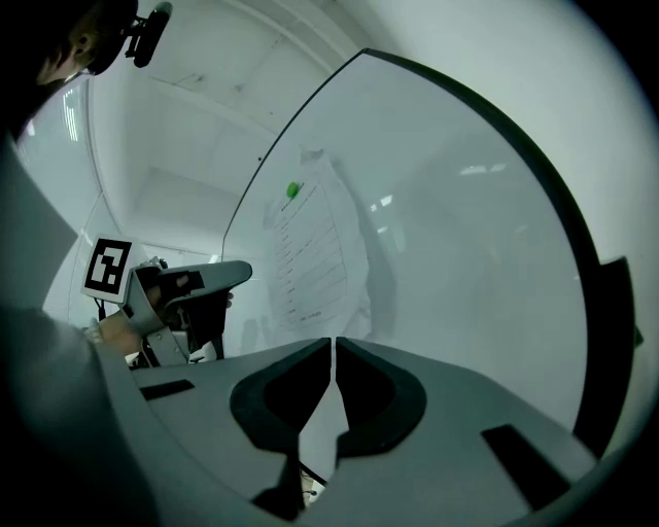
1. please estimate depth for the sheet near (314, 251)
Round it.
20 cm.
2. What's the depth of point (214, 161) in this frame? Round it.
208 cm.
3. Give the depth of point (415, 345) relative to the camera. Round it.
10 cm.
